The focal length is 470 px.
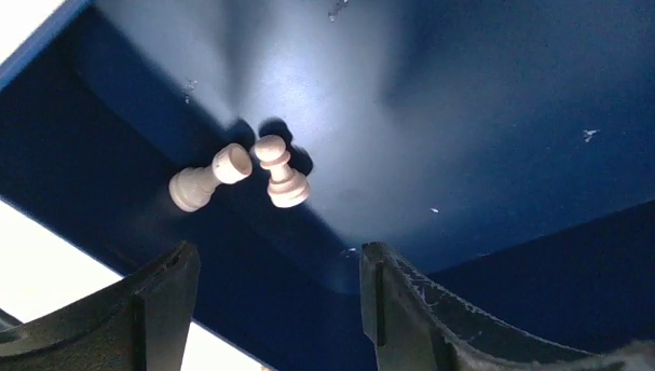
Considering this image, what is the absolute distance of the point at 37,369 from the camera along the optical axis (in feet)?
0.184

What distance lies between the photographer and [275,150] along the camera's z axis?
0.550 ft

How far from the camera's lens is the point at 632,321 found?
6.44 inches

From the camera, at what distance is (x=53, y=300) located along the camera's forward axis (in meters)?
0.274

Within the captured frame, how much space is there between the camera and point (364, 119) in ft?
0.545

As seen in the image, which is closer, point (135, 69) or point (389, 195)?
point (135, 69)

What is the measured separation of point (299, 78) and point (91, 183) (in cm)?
7.6

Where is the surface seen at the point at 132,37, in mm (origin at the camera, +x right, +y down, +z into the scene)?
(-64, -48, 146)

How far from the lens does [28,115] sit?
132 mm

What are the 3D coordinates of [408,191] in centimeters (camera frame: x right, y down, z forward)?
(3.2, 0.2, 19.0)

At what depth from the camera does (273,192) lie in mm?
176

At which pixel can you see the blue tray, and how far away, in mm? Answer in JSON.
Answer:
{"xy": [492, 40], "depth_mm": 143}

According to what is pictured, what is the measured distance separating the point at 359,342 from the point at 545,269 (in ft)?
0.292

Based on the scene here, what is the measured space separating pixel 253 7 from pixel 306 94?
3.5 cm

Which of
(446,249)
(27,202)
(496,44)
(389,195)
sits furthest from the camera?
(446,249)

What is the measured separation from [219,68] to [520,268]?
148 millimetres

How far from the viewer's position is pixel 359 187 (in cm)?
18.9

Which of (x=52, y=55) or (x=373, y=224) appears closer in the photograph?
(x=52, y=55)
